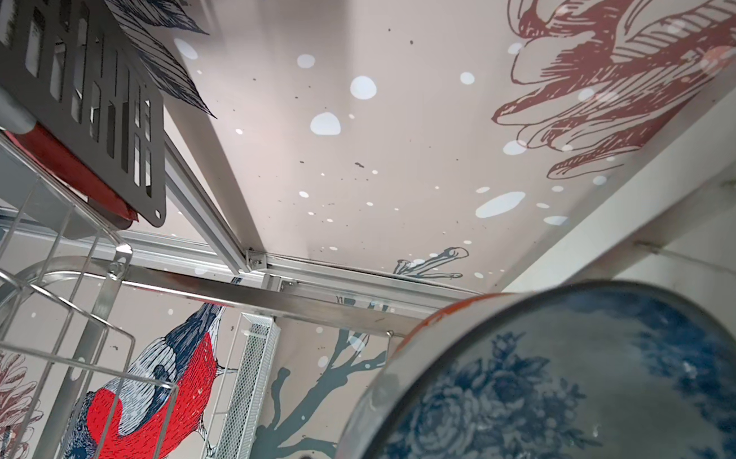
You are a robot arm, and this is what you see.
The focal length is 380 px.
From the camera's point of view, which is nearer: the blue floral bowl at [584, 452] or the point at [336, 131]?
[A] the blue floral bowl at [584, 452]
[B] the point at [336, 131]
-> A
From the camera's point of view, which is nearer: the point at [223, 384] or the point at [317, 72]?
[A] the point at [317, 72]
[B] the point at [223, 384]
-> A
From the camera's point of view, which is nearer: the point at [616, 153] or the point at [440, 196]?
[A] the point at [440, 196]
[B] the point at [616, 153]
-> B
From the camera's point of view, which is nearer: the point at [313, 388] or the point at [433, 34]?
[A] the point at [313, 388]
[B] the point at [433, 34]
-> B
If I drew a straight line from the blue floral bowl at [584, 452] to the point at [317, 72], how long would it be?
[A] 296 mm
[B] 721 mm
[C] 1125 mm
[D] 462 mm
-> A
